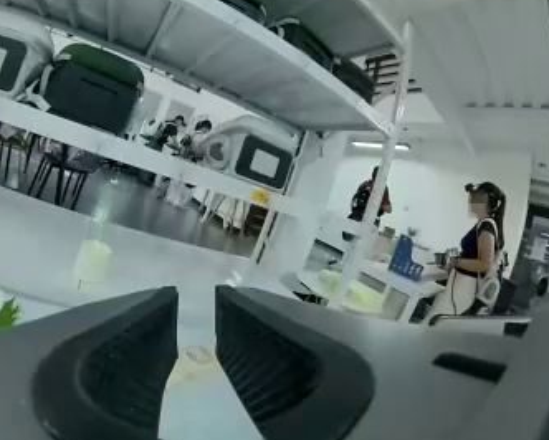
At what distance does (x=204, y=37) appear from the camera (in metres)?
0.645

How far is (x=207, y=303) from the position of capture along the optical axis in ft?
2.683

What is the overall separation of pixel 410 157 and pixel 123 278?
16.559 ft

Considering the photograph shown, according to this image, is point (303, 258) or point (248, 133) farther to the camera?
point (303, 258)

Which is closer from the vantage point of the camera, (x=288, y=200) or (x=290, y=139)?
(x=288, y=200)

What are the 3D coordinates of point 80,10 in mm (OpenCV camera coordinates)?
(-676, -759, 514)

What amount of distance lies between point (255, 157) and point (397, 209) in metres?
4.426

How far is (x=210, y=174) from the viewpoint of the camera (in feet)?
1.995

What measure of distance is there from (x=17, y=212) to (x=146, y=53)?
2.864ft

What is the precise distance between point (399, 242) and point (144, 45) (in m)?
2.244

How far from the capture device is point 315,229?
162.7cm

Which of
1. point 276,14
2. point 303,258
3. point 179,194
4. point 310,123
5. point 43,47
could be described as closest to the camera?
point 43,47

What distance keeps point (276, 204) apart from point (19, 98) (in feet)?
2.641

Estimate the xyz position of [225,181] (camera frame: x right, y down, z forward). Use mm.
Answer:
(-125, -100, 640)

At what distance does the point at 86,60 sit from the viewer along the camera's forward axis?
46.0cm

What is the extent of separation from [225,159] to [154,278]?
483 mm

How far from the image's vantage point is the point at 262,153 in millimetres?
903

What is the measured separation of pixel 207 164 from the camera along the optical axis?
95.0cm

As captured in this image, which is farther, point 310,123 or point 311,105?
point 310,123

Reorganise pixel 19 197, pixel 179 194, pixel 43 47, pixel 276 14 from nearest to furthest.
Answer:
pixel 43 47
pixel 19 197
pixel 276 14
pixel 179 194

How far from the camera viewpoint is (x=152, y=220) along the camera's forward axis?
2.759 m

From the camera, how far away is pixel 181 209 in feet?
12.851

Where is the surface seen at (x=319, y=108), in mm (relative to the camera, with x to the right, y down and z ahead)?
(218, -476, 1049)
